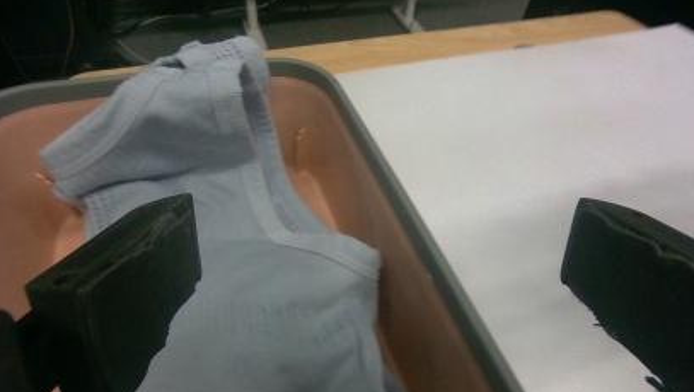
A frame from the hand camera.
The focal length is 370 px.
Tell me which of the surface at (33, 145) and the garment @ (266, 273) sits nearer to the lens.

The garment @ (266, 273)

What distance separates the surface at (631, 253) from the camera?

2.7 in

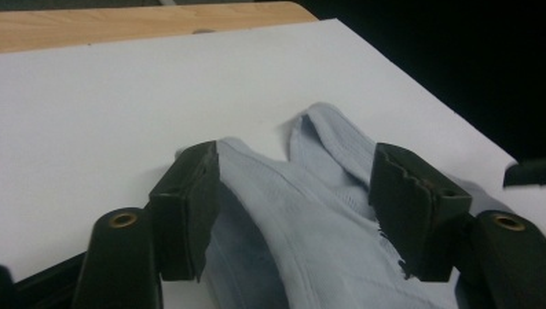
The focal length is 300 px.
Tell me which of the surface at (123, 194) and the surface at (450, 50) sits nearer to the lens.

The surface at (123, 194)

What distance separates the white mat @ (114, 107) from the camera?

9.6 in

